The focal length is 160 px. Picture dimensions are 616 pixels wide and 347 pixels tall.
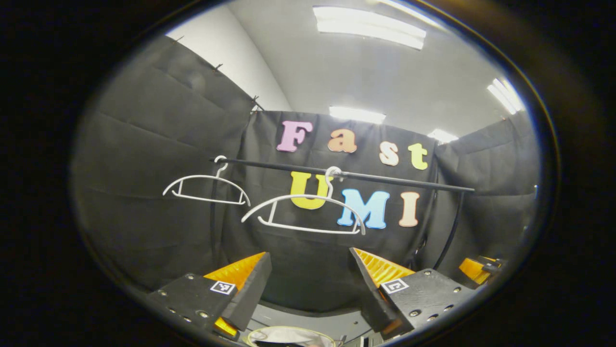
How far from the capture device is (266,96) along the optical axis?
2.108 meters

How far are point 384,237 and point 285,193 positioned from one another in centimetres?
73.2

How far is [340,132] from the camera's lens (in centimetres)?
111.8

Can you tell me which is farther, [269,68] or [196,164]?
[269,68]

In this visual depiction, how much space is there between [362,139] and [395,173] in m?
0.367

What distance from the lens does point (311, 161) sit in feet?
3.681

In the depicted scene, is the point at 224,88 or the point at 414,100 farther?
the point at 414,100

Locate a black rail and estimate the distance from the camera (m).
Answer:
(346,174), 0.334 m

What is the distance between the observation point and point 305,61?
1.842 metres

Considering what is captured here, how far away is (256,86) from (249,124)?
3.593 ft

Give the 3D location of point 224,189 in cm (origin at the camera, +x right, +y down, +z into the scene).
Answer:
(-64.4, 11.9, 106.4)

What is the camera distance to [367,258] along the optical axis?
12.3cm

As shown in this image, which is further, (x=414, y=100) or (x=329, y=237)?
(x=414, y=100)

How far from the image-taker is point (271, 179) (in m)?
1.098

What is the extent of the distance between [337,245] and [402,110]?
296.0 cm

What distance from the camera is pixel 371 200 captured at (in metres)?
0.875

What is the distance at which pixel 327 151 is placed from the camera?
1104mm

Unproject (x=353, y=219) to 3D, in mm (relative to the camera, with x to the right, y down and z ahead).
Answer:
(281, 308, 886)
